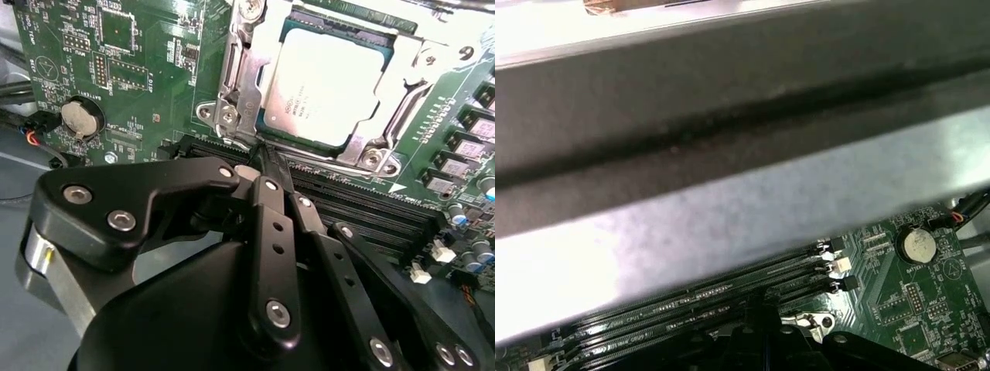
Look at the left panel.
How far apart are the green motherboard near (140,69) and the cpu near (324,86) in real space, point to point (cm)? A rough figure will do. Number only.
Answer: 9
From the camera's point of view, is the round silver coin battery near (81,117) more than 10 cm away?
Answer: yes
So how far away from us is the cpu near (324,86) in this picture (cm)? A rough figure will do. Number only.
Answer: 12
